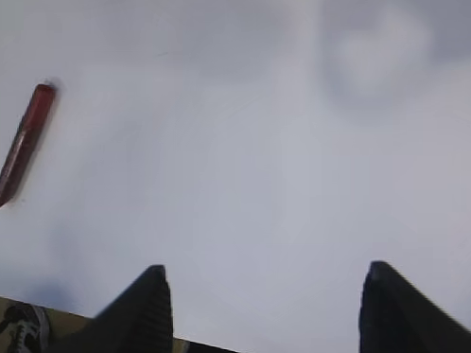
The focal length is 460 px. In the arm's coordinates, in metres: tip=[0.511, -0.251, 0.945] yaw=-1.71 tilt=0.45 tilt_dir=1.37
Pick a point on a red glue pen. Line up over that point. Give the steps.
Red glue pen: pixel (23, 147)
Where the gripper would land: (380, 128)
Error right in the image ~ -0.256 m
Error up in the image ~ -0.044 m
Image right, in the arm's axes = (cos(yaw), sin(yaw)) = (cos(-1.71), sin(-1.71)) = (-0.139, -0.990)
Image up, in the arm's axes = (-sin(yaw), cos(yaw)) = (0.990, -0.139)
Move = error right * image right + error up * image up = -0.256 * (-0.139, -0.990) + (-0.044) * (0.990, -0.139) = (-0.008, 0.260) m
Goal = tip + move = (0.511, -0.251) + (-0.008, 0.260) = (0.503, 0.009) m
Length of the move = sqrt((-0.008)**2 + 0.260**2) = 0.260 m
Lined up before the move (within 0.02 m)? 0.260 >= 0.02, so no
